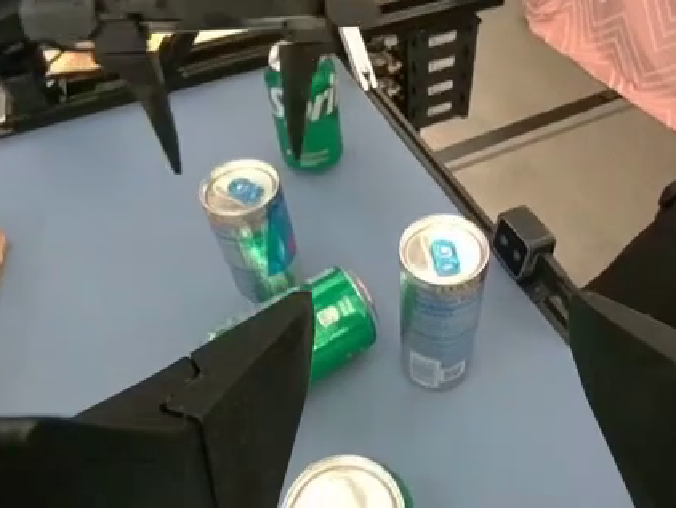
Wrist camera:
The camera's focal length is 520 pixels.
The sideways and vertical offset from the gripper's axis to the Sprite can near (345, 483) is 3 cm left and 13 cm down.
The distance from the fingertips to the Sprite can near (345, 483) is 16 cm.
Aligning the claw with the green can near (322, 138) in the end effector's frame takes 8 cm left and 4 cm down.
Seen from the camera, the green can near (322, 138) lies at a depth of 52 cm.
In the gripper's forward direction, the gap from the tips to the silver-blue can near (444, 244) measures 19 cm.
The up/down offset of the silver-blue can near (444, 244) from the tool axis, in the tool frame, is 6 cm down.
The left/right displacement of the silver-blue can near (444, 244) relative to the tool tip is 2 cm right.
